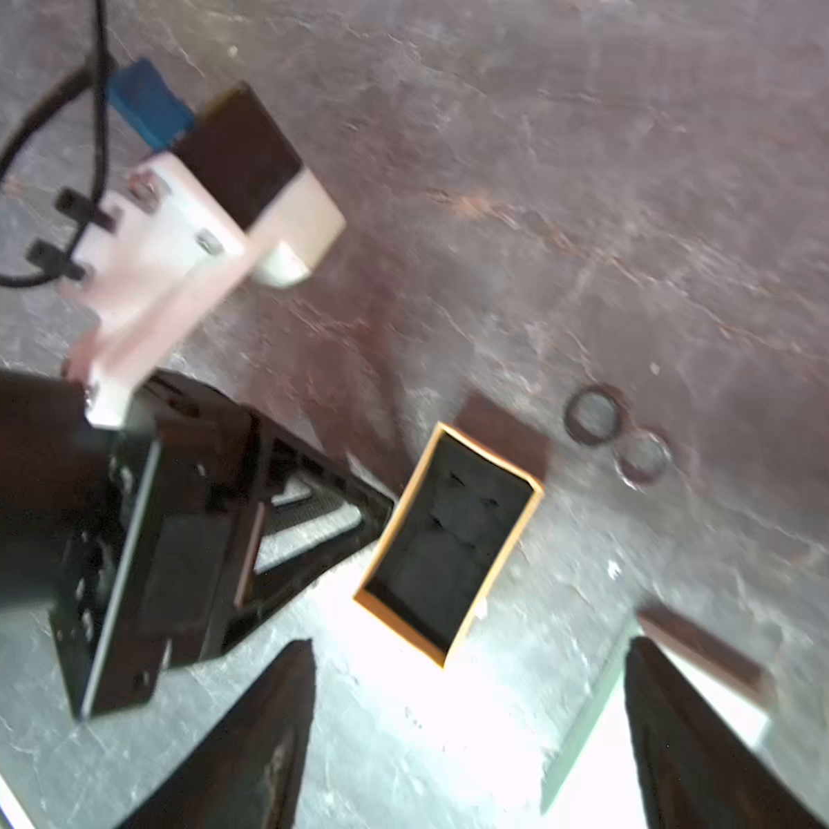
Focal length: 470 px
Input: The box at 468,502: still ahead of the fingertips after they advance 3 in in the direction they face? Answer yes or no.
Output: Yes.
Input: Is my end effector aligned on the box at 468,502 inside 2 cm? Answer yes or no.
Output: No.
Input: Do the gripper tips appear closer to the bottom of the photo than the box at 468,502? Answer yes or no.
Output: Yes.
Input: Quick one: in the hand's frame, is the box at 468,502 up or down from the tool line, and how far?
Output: Down: 1.4 in.
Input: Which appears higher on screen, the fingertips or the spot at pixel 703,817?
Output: The fingertips.
